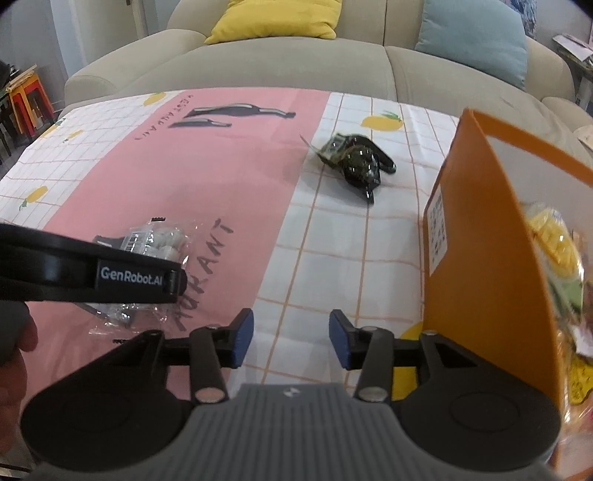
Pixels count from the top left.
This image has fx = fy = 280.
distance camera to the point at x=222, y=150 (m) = 0.302
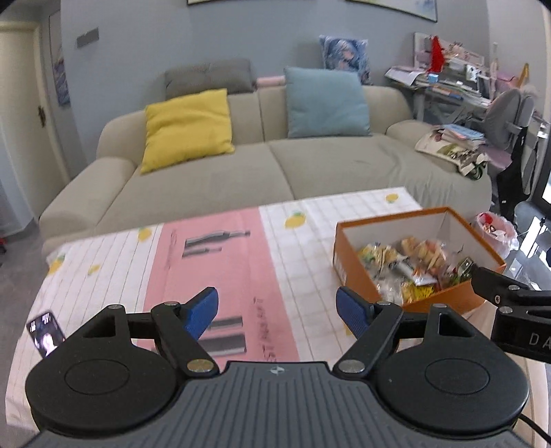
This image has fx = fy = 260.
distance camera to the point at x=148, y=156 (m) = 1.041
